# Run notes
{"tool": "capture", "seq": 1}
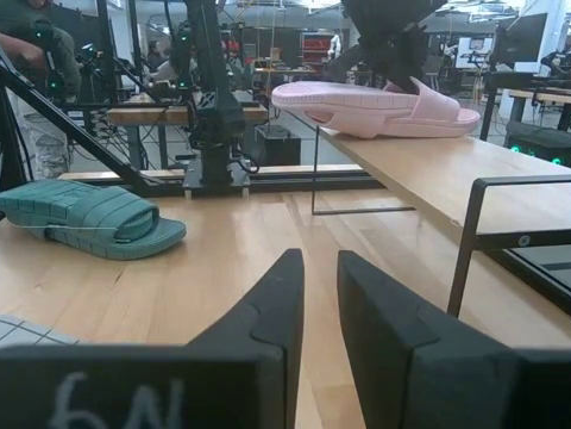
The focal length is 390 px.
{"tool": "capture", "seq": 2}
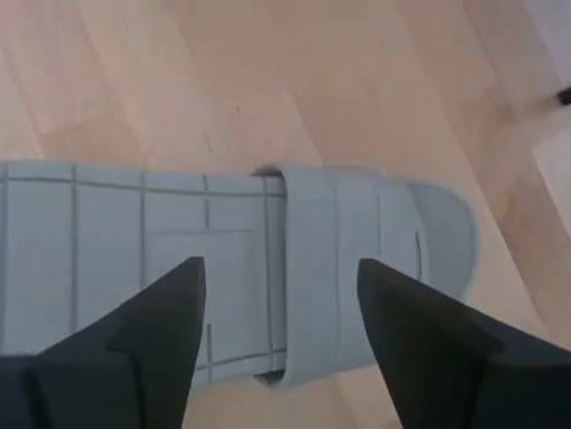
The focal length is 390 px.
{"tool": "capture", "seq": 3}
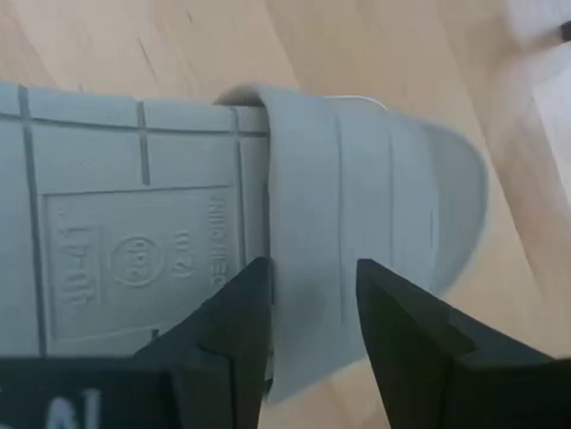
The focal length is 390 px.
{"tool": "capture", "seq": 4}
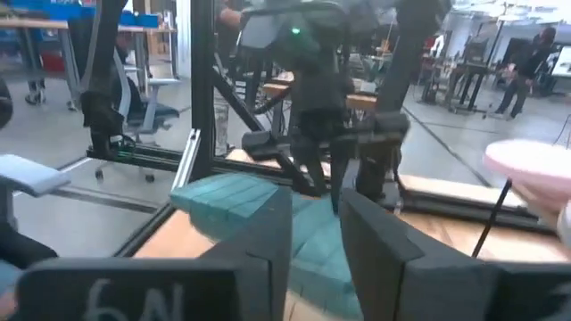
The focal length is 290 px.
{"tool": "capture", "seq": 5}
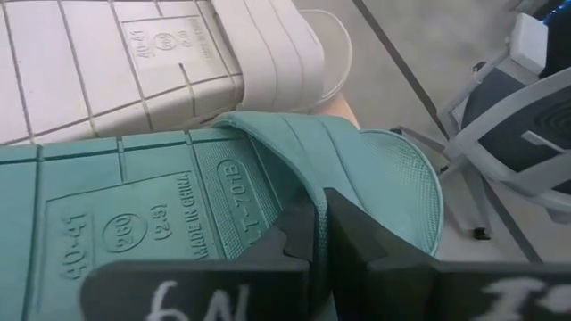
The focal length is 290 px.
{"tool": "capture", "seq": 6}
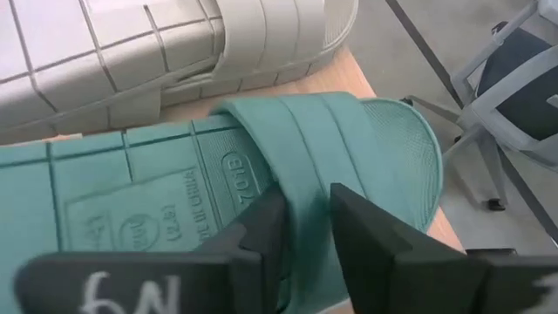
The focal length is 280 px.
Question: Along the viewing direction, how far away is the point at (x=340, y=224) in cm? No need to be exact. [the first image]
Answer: 62

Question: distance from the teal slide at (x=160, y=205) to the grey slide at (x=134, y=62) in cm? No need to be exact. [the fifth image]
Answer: 10

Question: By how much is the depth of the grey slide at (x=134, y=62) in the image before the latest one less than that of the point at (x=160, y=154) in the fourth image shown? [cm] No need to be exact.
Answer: 52

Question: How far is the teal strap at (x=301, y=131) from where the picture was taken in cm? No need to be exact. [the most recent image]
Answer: 12

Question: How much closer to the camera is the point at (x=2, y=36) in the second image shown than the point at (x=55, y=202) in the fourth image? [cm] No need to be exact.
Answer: 165

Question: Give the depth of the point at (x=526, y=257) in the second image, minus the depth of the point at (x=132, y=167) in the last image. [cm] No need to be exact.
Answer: 17

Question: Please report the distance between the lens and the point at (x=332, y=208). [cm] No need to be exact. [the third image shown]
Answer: 12

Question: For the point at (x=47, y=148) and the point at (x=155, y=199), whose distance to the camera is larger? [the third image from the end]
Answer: point at (x=47, y=148)

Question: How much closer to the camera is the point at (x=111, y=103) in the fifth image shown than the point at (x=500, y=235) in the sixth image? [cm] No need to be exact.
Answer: 121

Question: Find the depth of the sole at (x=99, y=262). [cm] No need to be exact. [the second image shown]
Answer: 14

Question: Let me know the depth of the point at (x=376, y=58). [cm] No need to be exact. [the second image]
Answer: 25

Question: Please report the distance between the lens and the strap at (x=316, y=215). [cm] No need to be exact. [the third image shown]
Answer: 12

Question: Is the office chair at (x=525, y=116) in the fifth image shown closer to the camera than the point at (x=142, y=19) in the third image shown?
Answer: no

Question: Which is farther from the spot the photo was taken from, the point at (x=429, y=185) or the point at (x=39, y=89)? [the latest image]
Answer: point at (x=429, y=185)

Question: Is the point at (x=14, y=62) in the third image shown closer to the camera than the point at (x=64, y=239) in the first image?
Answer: yes

